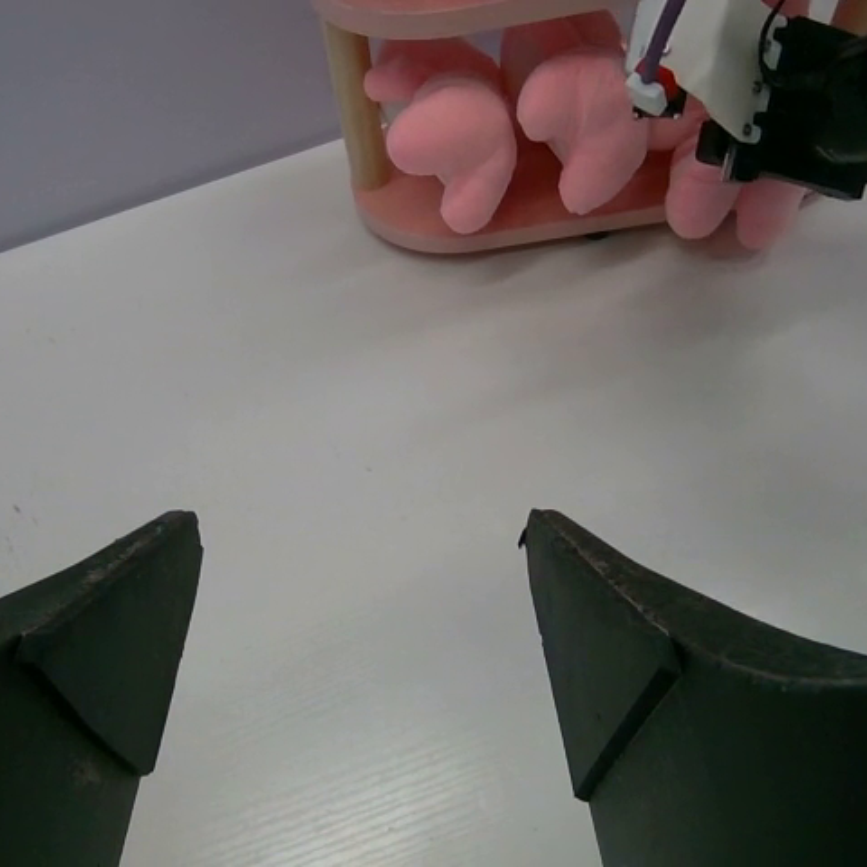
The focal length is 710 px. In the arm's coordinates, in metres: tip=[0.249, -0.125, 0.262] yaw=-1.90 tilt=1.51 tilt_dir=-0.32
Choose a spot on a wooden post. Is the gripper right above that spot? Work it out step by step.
Wooden post: at (351, 58)
Where the gripper would land: (456, 764)
Offset right in the picture ≈ -0.033 m
Offset up in the picture ≈ 0.411 m
Picture right, in the arm's axes = (cos(yaw), sin(yaw)) = (cos(-1.90), sin(-1.90)) = (-0.323, -0.946)
Picture up, in the arm's axes = (-sin(yaw), cos(yaw)) = (0.946, -0.323)
Move = offset right × picture right + offset up × picture up = -0.033 × (-0.323, -0.946) + 0.411 × (0.946, -0.323) = (0.399, -0.102) m
New position = tip + move = (0.249, -0.125) + (0.399, -0.102) = (0.648, -0.227) m
Distance to move = √(0.399² + (-0.102)²) = 0.412 m
Lined up (within 0.02 m)? 0.412 ≥ 0.02, so no
